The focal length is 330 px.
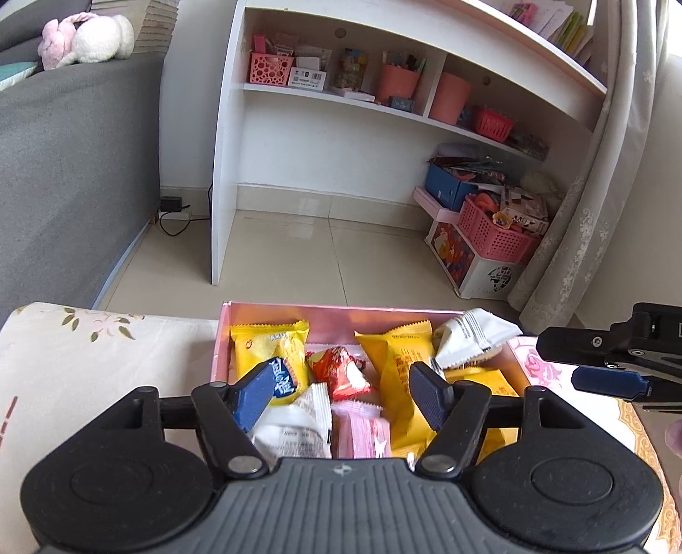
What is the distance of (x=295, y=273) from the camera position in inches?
34.52

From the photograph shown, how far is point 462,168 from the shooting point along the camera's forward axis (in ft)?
3.118

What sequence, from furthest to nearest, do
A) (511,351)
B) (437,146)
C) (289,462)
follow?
(437,146), (511,351), (289,462)

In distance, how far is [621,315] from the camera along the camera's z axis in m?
0.668

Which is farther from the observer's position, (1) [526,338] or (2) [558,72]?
(2) [558,72]

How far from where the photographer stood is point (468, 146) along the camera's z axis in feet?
3.323

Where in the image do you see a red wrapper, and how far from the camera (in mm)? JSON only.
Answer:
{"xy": [339, 372], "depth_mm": 219}

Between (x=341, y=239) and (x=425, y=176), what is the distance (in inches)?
15.29

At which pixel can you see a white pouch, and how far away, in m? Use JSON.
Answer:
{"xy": [471, 334], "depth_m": 0.241}

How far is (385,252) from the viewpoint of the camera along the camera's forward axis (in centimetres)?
106.0

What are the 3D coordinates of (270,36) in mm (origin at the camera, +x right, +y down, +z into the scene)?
(-171, -589, 628)

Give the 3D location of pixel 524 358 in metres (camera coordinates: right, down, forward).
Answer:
(0.212, 0.091, 0.329)

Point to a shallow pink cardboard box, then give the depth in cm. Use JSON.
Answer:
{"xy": [255, 311], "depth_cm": 25.2}

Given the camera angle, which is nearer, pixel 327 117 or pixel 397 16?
pixel 397 16

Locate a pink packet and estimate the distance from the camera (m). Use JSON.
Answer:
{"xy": [361, 433], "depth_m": 0.187}

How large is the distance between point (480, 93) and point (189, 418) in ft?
3.794

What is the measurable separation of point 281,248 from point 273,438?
82.7 cm

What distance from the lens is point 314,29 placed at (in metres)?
0.728

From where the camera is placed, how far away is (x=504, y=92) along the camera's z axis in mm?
891

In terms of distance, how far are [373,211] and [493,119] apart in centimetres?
53.4

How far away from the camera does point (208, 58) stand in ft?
2.349
